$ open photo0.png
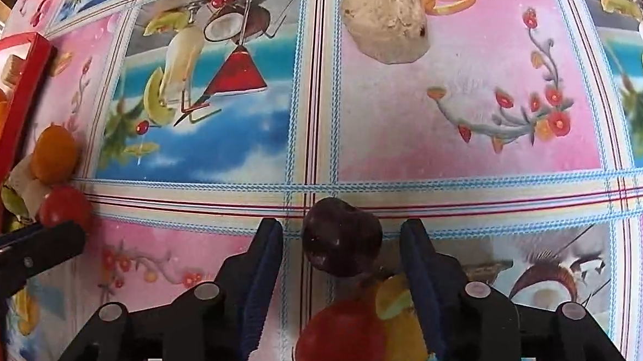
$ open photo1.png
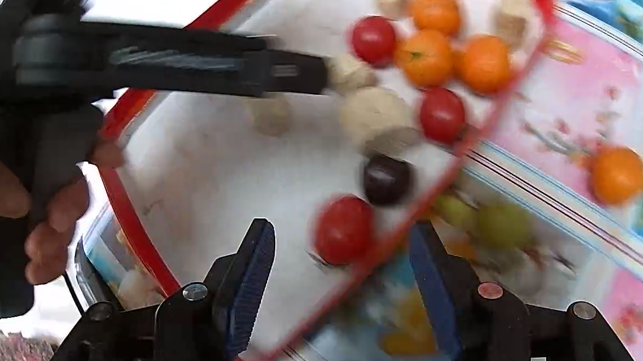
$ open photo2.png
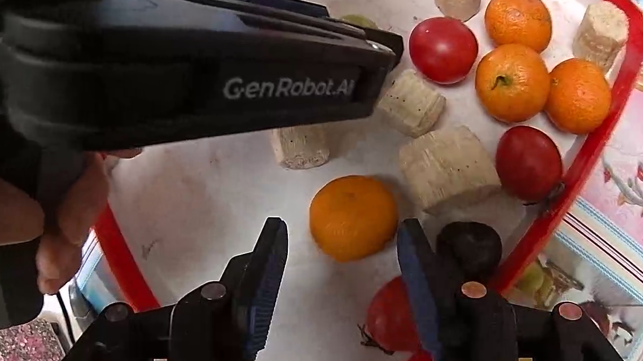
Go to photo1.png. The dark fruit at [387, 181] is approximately 2.5 centimetres in width.
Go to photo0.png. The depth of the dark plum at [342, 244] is 10.9 centimetres.
